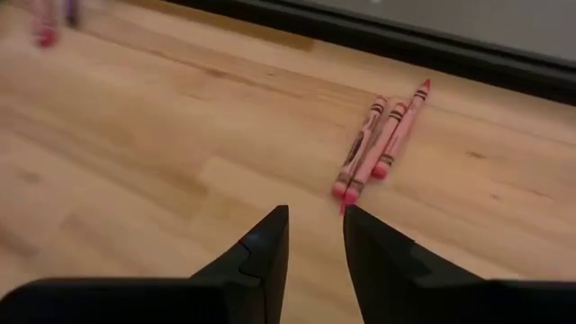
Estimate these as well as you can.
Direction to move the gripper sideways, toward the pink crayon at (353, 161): right.
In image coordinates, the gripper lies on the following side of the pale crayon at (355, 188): left.
